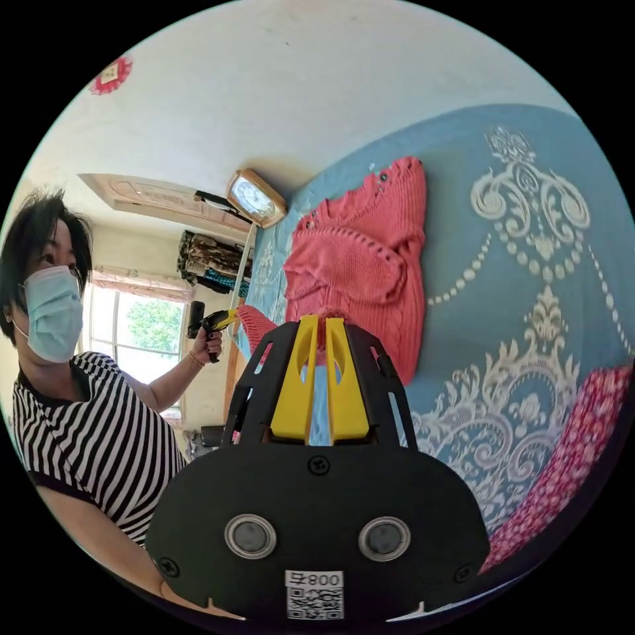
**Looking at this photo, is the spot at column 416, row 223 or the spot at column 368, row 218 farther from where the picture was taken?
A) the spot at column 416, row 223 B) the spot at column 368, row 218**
B

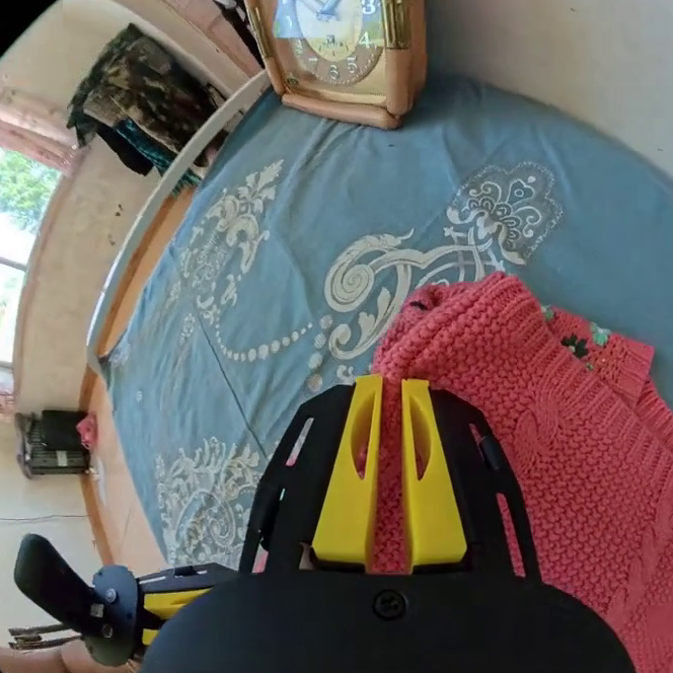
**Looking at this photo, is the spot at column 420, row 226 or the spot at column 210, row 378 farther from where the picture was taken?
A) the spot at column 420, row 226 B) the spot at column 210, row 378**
B

